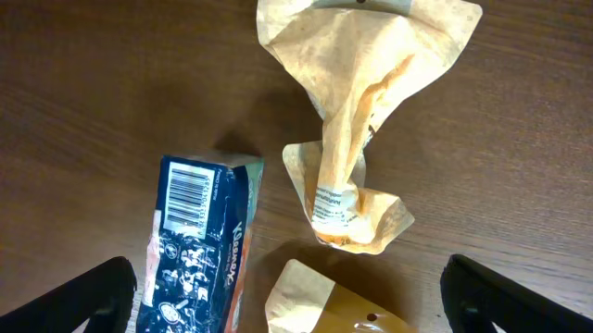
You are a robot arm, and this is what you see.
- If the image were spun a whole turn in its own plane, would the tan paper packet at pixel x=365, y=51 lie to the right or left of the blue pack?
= right
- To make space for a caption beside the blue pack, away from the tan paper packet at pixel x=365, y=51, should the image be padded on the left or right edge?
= left
